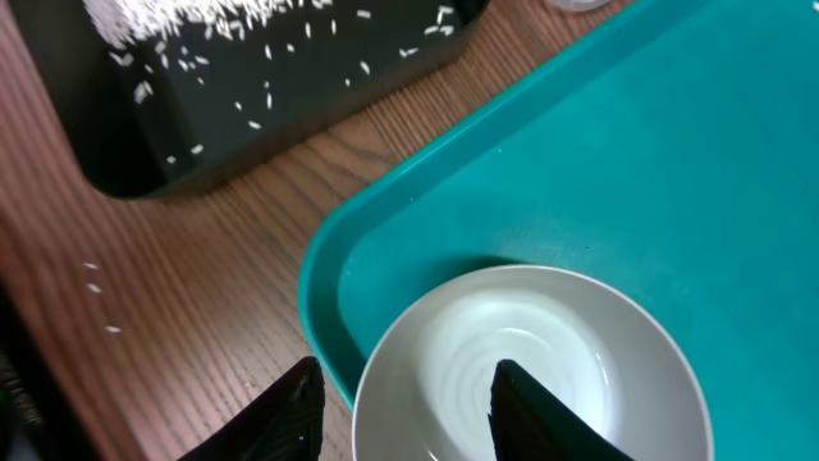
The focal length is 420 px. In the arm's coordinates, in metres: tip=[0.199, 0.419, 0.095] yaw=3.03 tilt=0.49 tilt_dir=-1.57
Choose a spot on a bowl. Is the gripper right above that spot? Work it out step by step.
Bowl: at (539, 315)
Spot straight below the gripper: (417, 327)
Error right in the picture ≈ 0.052 m
Error up in the picture ≈ 0.002 m
Picture right, in the arm's axes = (cos(yaw), sin(yaw)) = (cos(3.03), sin(3.03)) = (-0.994, 0.111)
Picture up, in the arm's axes = (-sin(yaw), cos(yaw)) = (-0.111, -0.994)
Move = error right · picture right + error up · picture up = 0.052 · (-0.994, 0.111) + 0.002 · (-0.111, -0.994) = (-0.052, 0.004) m
New position = tip + move = (0.199, 0.419) + (-0.052, 0.004) = (0.147, 0.423) m
Length of the move = √((-0.052)² + 0.004²) = 0.052 m
Lined up (within 0.02 m)? 0.052 ≥ 0.02, so no
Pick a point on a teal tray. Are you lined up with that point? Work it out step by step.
Teal tray: at (627, 174)
Spot straight below the gripper: (417, 327)
Error right in the picture ≈ 0.095 m
Error up in the picture ≈ 0.065 m
Picture right, in the arm's axes = (cos(yaw), sin(yaw)) = (cos(3.03), sin(3.03)) = (-0.994, 0.111)
Picture up, in the arm's axes = (-sin(yaw), cos(yaw)) = (-0.111, -0.994)
Move = error right · picture right + error up · picture up = 0.095 · (-0.994, 0.111) + 0.065 · (-0.111, -0.994) = (-0.102, -0.054) m
New position = tip + move = (0.199, 0.419) + (-0.102, -0.054) = (0.097, 0.365) m
Length of the move = √((-0.102)² + (-0.054)²) = 0.115 m
Lined up (within 0.02 m)? 0.115 ≥ 0.02, so no
